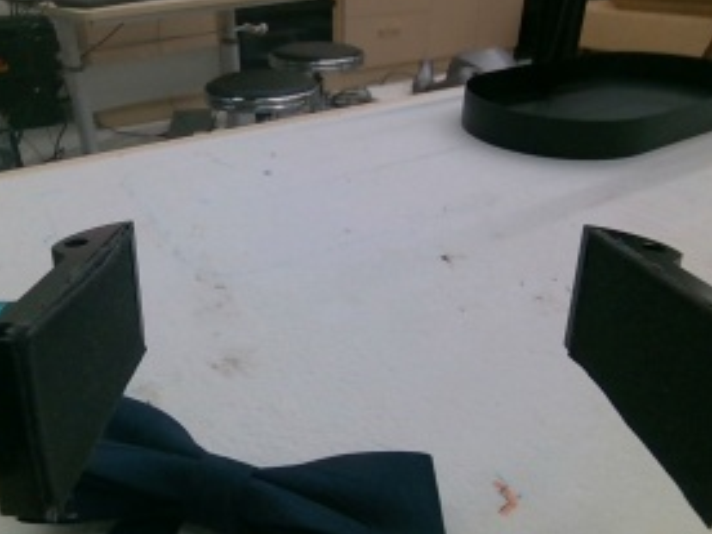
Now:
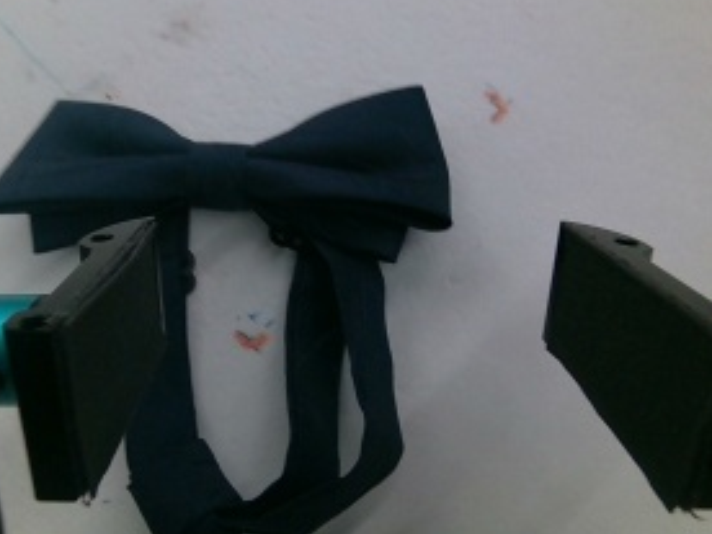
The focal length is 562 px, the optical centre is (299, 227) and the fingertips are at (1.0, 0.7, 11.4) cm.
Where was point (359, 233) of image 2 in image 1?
out of view
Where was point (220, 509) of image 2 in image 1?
out of view
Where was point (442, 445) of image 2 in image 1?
out of view
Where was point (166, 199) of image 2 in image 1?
[165, 500]
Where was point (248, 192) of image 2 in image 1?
[242, 513]
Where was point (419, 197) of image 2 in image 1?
out of view
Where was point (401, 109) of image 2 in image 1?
[405, 471]
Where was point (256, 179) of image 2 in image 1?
[253, 498]
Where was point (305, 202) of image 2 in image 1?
[292, 531]
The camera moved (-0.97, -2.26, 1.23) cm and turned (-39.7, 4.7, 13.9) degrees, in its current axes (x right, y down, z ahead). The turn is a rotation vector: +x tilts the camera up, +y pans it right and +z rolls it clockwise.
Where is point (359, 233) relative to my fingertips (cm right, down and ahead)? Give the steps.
Same point in image 1: out of view, so can't triangulate
Estimated depth ≈ 15.0 cm
Right of the camera = (x - centre x) * depth / focal length = (359 - 299) * 15.0 / 562 = 1.6 cm
Down from the camera = (y - centre y) * depth / focal length = (233 - 227) * 15.0 / 562 = 0.2 cm
Offset = (right, down, depth) - fingertips = (1.6, 0.2, 15.0) - (1.0, 0.7, 11.4) = (0.6, -0.5, 3.6) cm
Would the fingertips close on that exact spot? no
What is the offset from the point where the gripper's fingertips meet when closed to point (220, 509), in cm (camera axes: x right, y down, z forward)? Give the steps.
Same point in image 1: out of view, so can't triangulate
Estimated depth ≈ 13.0 cm
Right of the camera = (x - centre x) * depth / focal length = (220 - 299) * 13.0 / 562 = -1.8 cm
Down from the camera = (y - centre y) * depth / focal length = (509 - 227) * 13.0 / 562 = 6.5 cm
Offset = (right, down, depth) - fingertips = (-1.8, 6.5, 13.0) - (1.0, 0.7, 11.4) = (-2.8, 5.8, 1.6) cm
Would the fingertips close on that exact spot? no
